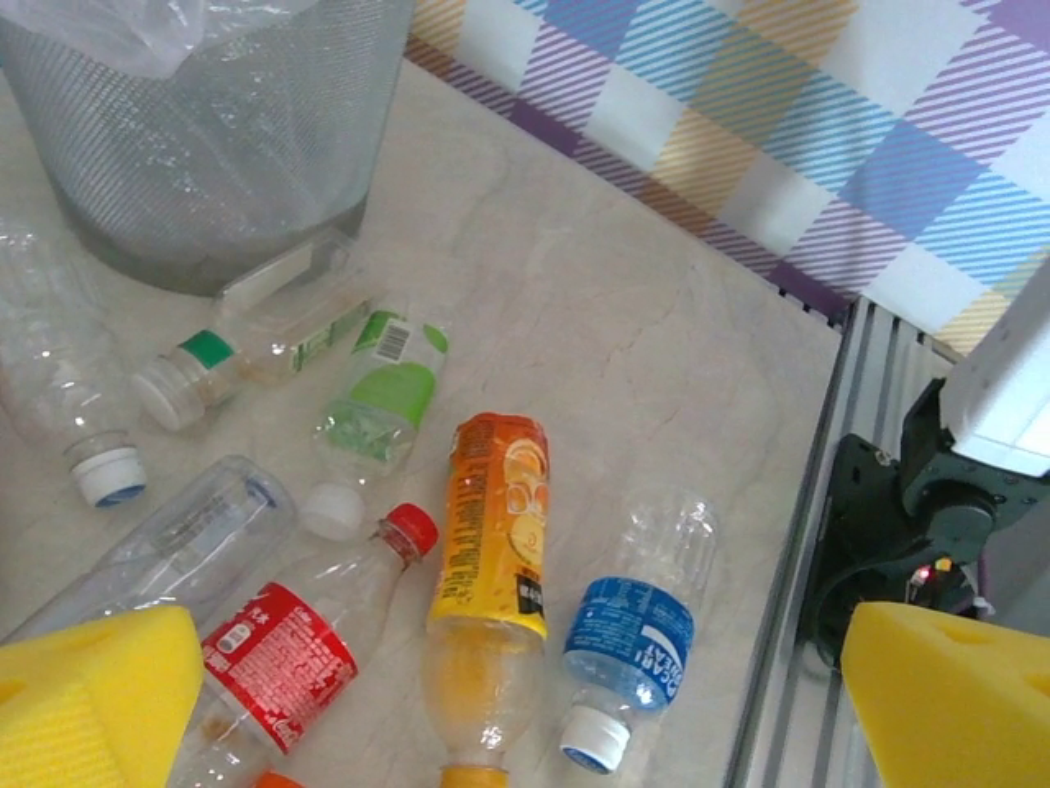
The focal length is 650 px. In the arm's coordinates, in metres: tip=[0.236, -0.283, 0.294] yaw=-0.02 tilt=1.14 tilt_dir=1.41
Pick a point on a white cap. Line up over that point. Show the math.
White cap: pixel (596, 737)
Going straight down, the gripper lands: below the picture
Error right in the picture ≈ 0.110 m
Error up in the picture ≈ 0.031 m
Picture right, in the arm's axes = (cos(yaw), sin(yaw)) = (cos(-0.02), sin(-0.02)) = (1.000, -0.020)
Picture up, in the arm's axes = (-sin(yaw), cos(yaw)) = (0.020, 1.000)
Move = error right × picture right + error up × picture up = 0.110 × (1.000, -0.020) + 0.031 × (0.020, 1.000) = (0.111, 0.029) m
Target = tip + move = (0.236, -0.283) + (0.111, 0.029) = (0.347, -0.254) m
Length of the move = √(0.111² + 0.029²) = 0.115 m
Lined up already (within 0.02 m)? 0.115 ≥ 0.02, so no
